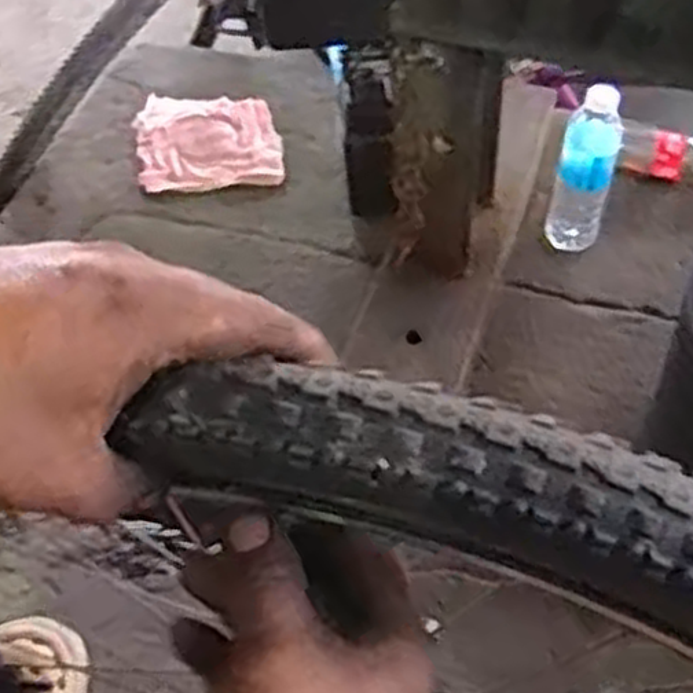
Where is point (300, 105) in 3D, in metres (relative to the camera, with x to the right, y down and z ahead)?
(-0.060, -0.324, 1.403)

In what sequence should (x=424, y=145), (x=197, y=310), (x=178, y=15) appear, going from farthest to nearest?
1. (x=178, y=15)
2. (x=424, y=145)
3. (x=197, y=310)

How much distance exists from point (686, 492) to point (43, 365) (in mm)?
207

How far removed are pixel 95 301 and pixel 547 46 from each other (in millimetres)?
563

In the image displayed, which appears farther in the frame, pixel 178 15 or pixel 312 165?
pixel 178 15

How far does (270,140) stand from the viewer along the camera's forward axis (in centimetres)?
135.1

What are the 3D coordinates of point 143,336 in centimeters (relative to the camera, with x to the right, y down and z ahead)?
(-6.3, -0.3, 33.6)

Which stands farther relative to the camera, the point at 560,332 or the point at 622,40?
the point at 560,332

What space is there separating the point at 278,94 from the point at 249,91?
1.61 inches

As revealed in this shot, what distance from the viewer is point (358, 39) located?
1123 millimetres

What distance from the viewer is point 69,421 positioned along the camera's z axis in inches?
13.06

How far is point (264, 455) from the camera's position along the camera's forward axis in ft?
1.118

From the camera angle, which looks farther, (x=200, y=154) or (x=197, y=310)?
(x=200, y=154)

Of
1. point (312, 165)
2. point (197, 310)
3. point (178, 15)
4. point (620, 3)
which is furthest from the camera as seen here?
point (178, 15)

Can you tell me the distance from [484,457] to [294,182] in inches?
40.21

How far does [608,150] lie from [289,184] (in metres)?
0.402

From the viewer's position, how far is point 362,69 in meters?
1.162

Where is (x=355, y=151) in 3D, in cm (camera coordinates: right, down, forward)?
(1.2, -22.2, 118.6)

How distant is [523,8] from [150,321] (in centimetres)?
53.9

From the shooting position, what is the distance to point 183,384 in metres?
0.351

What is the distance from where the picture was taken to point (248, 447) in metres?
0.342

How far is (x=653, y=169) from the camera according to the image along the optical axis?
1272mm

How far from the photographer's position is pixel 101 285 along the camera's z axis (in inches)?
13.24
